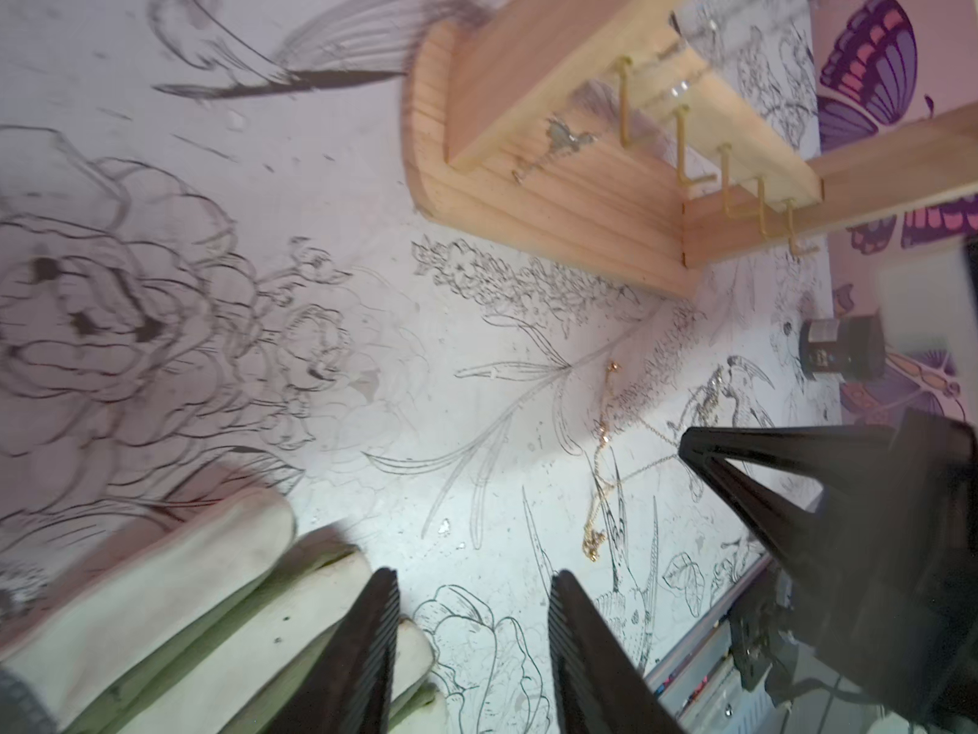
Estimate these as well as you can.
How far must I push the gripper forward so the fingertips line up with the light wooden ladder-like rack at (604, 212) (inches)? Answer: 8.1 in
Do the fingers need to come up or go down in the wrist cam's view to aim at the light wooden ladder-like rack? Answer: up
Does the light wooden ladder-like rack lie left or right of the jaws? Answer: right
